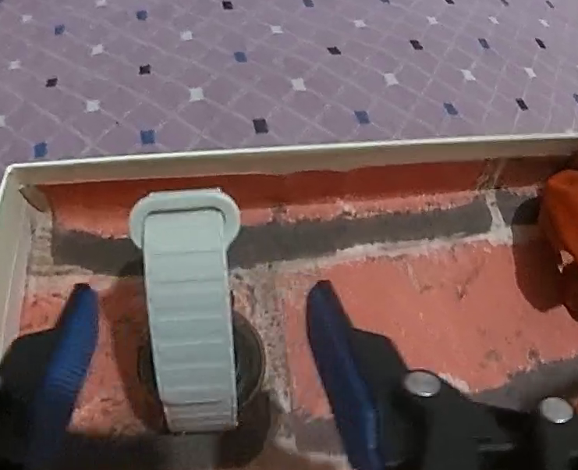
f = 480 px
Which would the camera see as farther away: pixel (x=275, y=40) or pixel (x=25, y=96)?
1) pixel (x=275, y=40)
2) pixel (x=25, y=96)
1
Is pixel (x=142, y=357) at less than 7 centimetres from the camera?
1) No
2) Yes
1
What's the distance from my viewpoint to pixel (x=148, y=464)?
1) 31 centimetres
2) 15 centimetres
2
How far into the scene is pixel (x=244, y=393), counting from the camera?
1) 96 centimetres
2) 29 centimetres
3) 53 centimetres
4) 16 centimetres
4
I want to know how far pixel (x=28, y=323) is from the camera.
1) 16 centimetres
2) 11 centimetres
1
Judging from the image, how far is pixel (x=275, y=40) from pixel (x=28, y=323)?
1) 4 centimetres
2) 2 centimetres
3) 9 centimetres
4) 20 centimetres
4
Can you measure pixel (x=142, y=357) to pixel (x=364, y=376)?
1) 37 centimetres
2) 10 centimetres
3) 19 centimetres
2
